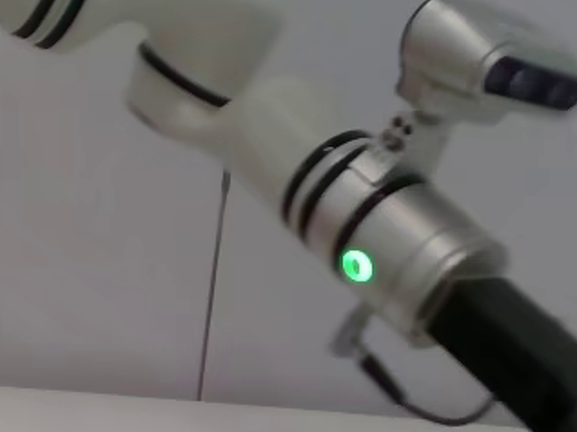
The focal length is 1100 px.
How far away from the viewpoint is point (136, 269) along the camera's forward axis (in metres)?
0.751

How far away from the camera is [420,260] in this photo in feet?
1.533

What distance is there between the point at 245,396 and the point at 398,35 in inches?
10.86

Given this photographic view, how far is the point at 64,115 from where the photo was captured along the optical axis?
2.370 ft

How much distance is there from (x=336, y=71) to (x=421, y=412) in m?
0.256

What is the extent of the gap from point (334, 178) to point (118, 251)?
29.2cm

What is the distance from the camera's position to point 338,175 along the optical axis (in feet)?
1.612

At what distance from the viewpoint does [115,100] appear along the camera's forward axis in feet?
2.386

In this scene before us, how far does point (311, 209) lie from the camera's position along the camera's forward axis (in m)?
0.496

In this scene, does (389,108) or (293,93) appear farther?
(389,108)

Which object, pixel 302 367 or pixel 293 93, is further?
pixel 302 367

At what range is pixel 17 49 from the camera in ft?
2.324

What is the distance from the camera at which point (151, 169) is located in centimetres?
74.1

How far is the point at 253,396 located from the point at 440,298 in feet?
1.133

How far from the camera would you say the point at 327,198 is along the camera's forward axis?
0.491 metres

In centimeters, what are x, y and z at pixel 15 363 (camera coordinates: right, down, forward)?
(-18.6, 10.1, 74.4)

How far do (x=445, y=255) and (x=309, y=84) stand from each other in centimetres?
31.1

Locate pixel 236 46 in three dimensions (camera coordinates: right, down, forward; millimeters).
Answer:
(-24, -80, 515)

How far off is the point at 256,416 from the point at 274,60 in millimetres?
246

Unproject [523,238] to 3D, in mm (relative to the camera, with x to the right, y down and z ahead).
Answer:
(169, 16, 802)

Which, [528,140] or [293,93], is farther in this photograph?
[528,140]
